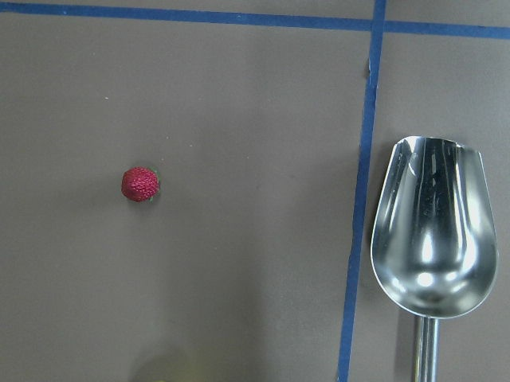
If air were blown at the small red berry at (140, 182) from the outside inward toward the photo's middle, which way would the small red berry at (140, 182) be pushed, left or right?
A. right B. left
A. right
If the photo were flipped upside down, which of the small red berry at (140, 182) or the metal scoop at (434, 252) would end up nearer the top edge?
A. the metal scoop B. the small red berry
A. the metal scoop
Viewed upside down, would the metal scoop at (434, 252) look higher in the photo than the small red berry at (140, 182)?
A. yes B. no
A. yes
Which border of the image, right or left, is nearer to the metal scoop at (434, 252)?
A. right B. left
A. right
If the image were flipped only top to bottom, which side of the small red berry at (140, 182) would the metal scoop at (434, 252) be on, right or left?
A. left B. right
B. right
